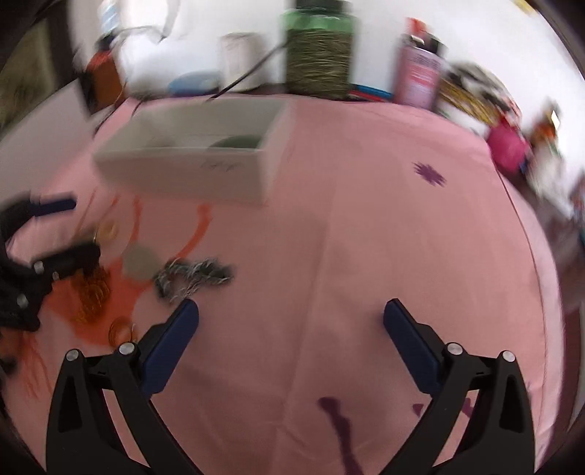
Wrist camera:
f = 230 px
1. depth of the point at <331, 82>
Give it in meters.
About 0.264 m.
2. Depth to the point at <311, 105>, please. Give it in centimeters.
About 27.0 cm.
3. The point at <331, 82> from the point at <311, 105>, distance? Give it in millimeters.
About 54 mm.
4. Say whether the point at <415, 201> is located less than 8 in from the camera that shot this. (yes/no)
Yes.
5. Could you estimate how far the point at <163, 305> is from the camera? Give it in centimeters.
About 11.3 cm.
